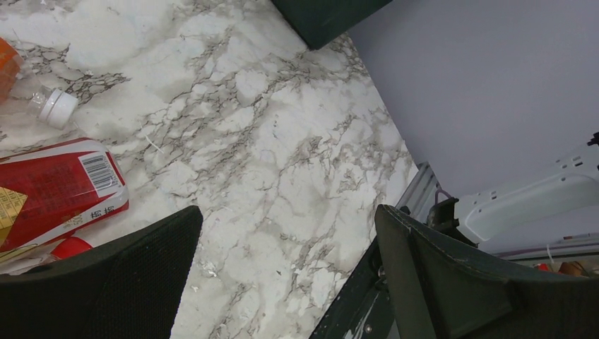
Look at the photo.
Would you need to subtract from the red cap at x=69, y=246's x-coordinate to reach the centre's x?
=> no
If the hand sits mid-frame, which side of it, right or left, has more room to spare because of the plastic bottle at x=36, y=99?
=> right
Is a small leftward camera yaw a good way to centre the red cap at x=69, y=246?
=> yes
